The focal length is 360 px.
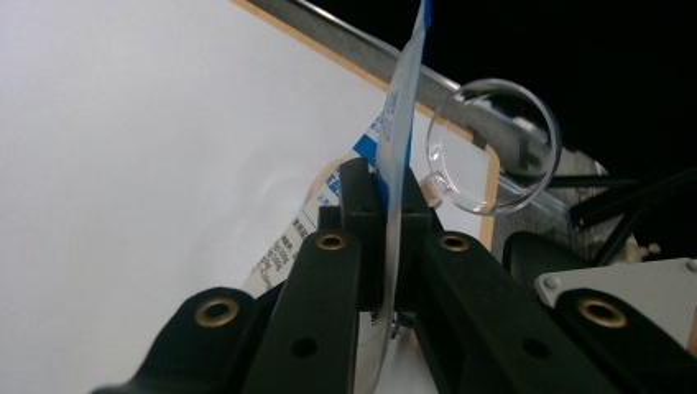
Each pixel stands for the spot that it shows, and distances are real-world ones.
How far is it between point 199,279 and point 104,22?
0.853 feet

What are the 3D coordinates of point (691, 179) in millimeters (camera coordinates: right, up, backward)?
(1079, 56, -1116)

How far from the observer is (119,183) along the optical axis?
0.267 metres

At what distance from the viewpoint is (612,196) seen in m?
1.320

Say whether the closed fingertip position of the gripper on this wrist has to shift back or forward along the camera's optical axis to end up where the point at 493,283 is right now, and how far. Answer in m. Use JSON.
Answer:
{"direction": "back", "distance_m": 0.047}

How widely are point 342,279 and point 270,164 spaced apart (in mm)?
270

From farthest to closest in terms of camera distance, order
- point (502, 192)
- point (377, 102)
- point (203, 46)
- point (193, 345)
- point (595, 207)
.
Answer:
point (595, 207), point (502, 192), point (377, 102), point (203, 46), point (193, 345)

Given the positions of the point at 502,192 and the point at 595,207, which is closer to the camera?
the point at 502,192

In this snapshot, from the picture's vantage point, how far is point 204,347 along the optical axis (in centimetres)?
5.3

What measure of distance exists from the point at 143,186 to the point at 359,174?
0.231 m

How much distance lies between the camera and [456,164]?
0.419 m

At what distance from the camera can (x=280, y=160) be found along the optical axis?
1.080 feet

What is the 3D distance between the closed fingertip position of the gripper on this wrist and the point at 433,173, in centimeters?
14.2

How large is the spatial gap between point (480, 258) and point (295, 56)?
0.378 meters

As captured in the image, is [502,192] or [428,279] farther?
[502,192]

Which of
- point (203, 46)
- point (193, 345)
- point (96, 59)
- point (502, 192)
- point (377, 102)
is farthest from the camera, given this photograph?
point (502, 192)

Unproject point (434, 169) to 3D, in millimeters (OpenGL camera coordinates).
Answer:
(58, 19, -242)

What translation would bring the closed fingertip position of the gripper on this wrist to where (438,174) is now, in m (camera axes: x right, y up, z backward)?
(0.051, 0.017, -0.131)

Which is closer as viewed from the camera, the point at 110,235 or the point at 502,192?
the point at 110,235

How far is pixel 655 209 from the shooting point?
1.260 metres

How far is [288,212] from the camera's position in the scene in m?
0.309

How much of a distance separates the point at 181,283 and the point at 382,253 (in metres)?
0.214

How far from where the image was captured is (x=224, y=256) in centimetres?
27.2

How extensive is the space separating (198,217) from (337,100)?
198 mm

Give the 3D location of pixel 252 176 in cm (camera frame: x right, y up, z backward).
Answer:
(-8.4, 1.8, -31.1)

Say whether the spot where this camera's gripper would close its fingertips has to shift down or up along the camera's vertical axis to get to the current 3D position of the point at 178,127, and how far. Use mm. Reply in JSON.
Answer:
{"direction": "up", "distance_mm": 62}

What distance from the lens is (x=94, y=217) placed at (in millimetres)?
250
